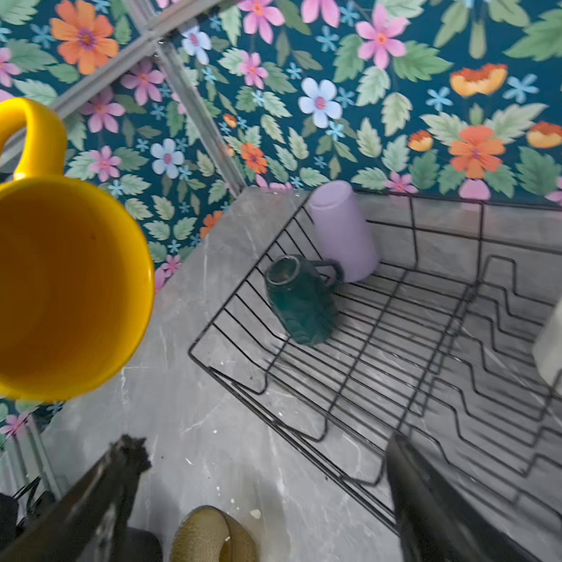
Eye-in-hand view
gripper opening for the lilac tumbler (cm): 6.9
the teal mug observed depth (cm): 40.4
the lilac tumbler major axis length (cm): 14.5
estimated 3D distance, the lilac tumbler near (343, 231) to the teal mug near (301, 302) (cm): 11.4
